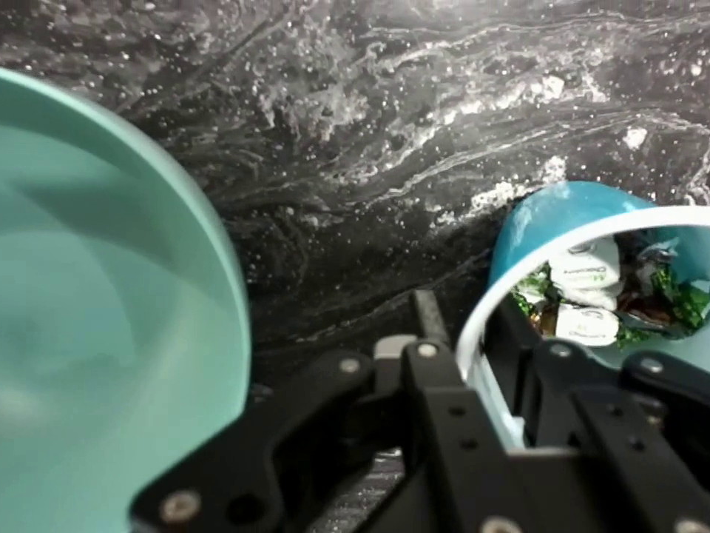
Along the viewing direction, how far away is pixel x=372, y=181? Maybe 0.220 meters.
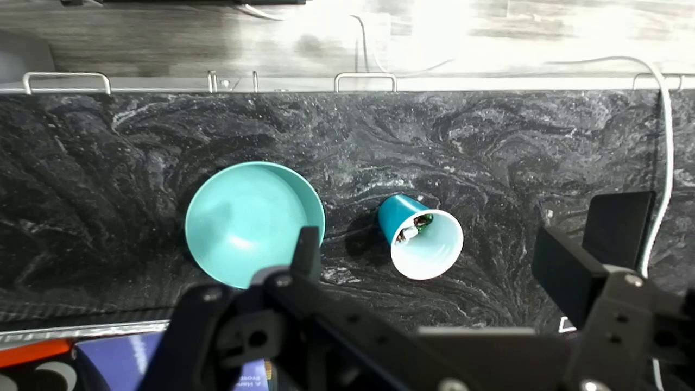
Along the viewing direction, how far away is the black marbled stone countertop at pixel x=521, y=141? Maybe 0.626 meters.
